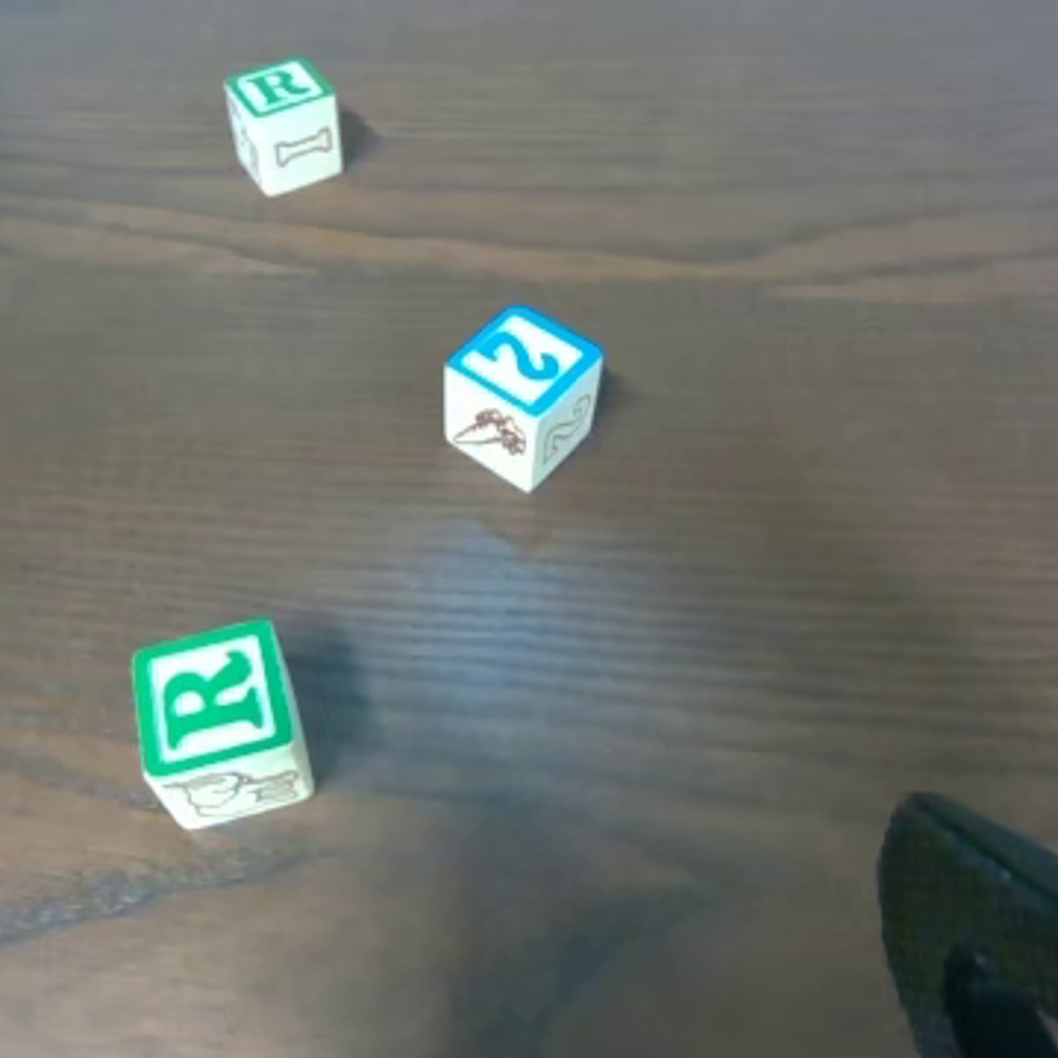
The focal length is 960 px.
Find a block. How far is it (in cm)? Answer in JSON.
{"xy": [218, 721], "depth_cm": 18.7}
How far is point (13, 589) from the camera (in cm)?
24.4
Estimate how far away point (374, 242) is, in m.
0.316
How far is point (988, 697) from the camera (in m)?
0.214
